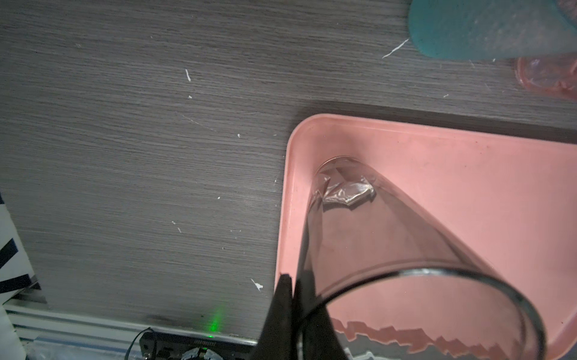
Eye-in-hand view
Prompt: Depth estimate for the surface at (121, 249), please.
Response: about 26 cm

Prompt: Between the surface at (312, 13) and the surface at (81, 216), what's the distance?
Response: about 34 cm

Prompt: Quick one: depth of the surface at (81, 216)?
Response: about 25 cm

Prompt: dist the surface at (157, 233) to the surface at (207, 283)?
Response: about 9 cm

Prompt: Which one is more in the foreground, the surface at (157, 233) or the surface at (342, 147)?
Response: the surface at (342, 147)

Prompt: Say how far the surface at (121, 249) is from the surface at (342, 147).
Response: about 30 cm

